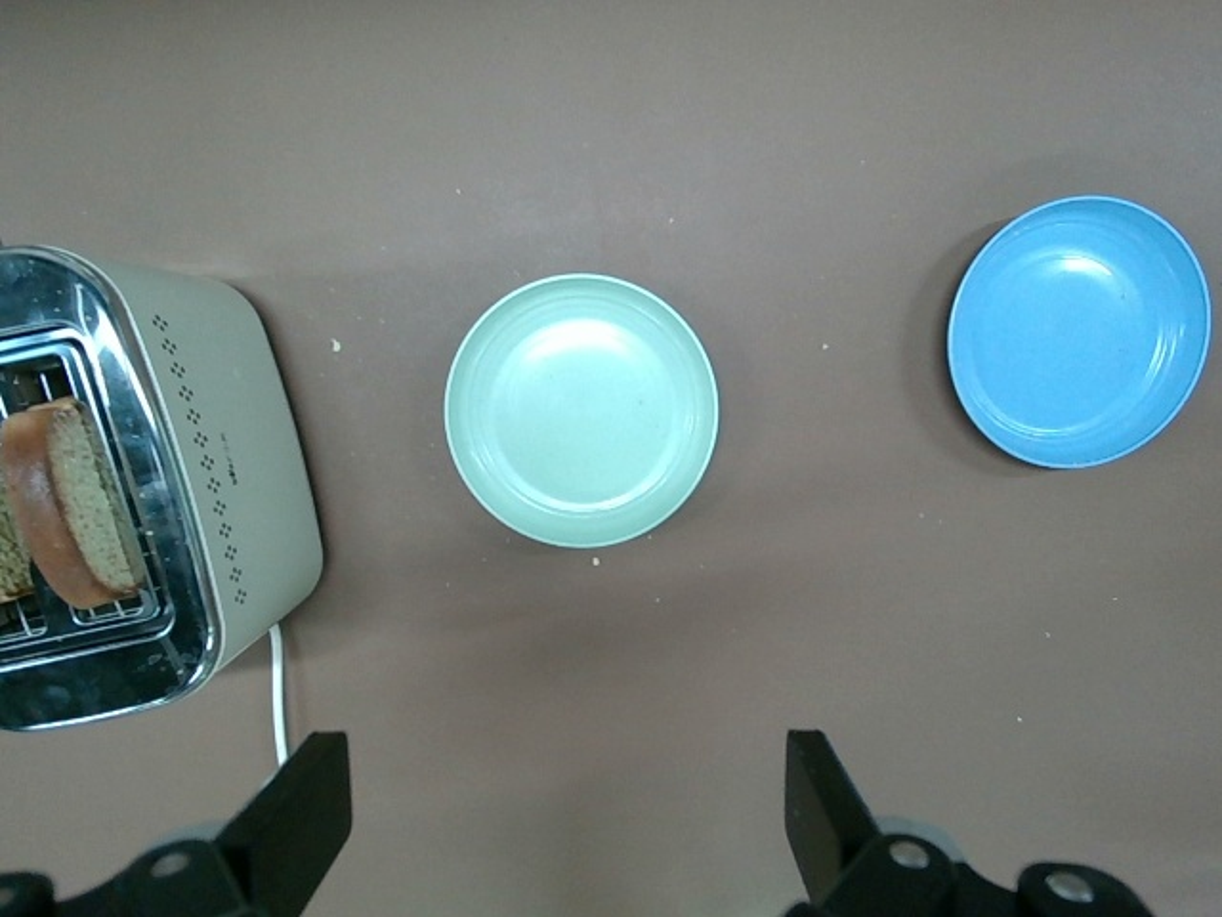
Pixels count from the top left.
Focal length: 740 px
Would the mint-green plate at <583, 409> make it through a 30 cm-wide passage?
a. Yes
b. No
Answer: a
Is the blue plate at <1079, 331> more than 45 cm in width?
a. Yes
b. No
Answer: b
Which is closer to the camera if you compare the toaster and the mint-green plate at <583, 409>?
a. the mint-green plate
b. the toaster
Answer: b
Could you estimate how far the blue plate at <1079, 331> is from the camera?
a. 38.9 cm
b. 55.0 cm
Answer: b
